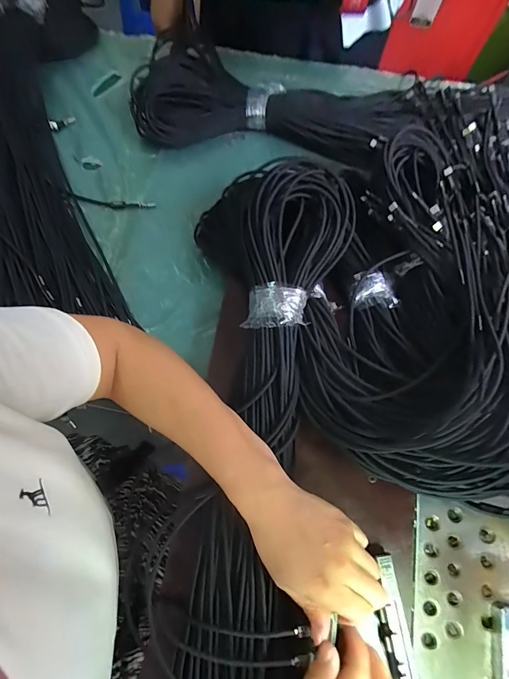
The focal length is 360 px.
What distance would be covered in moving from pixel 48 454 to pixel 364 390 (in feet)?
0.928

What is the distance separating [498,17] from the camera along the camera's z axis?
1340 mm

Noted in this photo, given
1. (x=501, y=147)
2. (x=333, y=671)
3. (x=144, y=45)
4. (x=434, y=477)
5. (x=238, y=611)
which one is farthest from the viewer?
(x=144, y=45)

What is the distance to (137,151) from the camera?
0.557 m

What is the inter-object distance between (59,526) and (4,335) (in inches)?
5.45

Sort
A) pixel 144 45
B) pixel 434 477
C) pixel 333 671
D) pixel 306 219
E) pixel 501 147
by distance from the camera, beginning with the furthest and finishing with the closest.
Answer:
1. pixel 144 45
2. pixel 501 147
3. pixel 306 219
4. pixel 434 477
5. pixel 333 671

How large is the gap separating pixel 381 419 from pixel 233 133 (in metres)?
0.472

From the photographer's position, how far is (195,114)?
0.566 metres

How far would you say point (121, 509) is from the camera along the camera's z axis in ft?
1.394

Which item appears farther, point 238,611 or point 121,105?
point 121,105

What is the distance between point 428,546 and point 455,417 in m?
0.133

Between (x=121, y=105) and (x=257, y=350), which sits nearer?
(x=257, y=350)

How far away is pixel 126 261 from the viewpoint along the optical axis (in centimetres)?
47.9

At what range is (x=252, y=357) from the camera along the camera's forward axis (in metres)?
0.373

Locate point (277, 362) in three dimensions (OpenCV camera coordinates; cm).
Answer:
(2.0, 2.8, 35.8)

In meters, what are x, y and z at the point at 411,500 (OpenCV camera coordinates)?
(0.154, 0.163, 0.348)

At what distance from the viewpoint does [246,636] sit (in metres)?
0.256

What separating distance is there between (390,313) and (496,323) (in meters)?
0.091

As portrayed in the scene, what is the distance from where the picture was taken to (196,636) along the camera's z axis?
25.7 cm

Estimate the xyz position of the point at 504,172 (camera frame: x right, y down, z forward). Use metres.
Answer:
(0.334, -0.216, 0.558)

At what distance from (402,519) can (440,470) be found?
0.067 meters

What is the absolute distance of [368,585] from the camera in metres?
0.260

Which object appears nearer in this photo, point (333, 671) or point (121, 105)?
point (333, 671)
